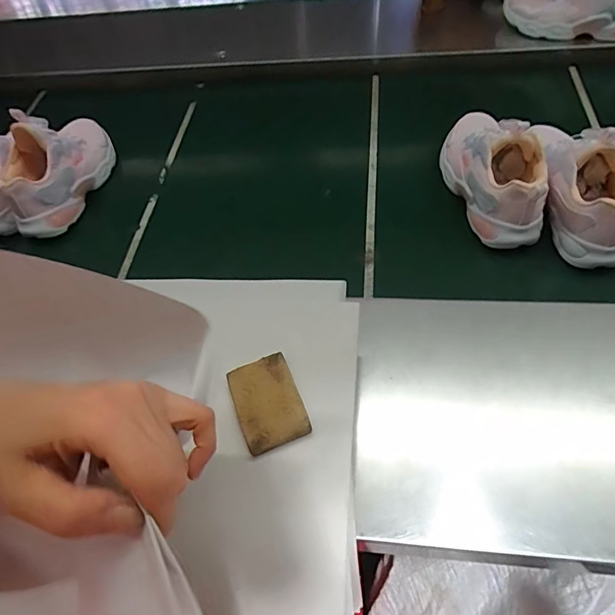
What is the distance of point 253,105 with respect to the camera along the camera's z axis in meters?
0.969

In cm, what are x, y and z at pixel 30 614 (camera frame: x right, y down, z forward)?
(-15.8, 17.5, 26.2)

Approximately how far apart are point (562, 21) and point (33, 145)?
79.0cm

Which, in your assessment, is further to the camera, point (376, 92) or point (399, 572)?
point (376, 92)

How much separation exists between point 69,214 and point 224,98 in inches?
16.45

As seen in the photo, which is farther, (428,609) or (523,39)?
(523,39)

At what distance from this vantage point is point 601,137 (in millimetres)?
471

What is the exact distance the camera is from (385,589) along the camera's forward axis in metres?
0.515

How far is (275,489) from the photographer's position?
13.01 inches

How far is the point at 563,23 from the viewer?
2.308 feet

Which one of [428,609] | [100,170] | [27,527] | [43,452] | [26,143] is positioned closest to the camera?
[43,452]

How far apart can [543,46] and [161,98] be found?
2.246 ft

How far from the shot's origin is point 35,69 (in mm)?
851

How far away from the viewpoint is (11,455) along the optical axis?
0.199 meters

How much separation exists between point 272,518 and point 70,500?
16.6 centimetres

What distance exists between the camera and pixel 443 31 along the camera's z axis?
0.859 meters

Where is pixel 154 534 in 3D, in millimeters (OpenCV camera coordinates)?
(-63, 94, 190)

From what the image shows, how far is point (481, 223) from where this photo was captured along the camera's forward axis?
1.773 feet

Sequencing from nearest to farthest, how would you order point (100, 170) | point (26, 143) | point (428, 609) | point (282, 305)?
point (282, 305)
point (428, 609)
point (26, 143)
point (100, 170)

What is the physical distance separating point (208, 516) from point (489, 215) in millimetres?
427

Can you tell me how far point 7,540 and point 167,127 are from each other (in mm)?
893

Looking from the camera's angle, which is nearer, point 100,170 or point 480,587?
point 480,587

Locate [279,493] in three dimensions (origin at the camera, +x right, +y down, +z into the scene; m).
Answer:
(-0.020, 0.133, 0.328)
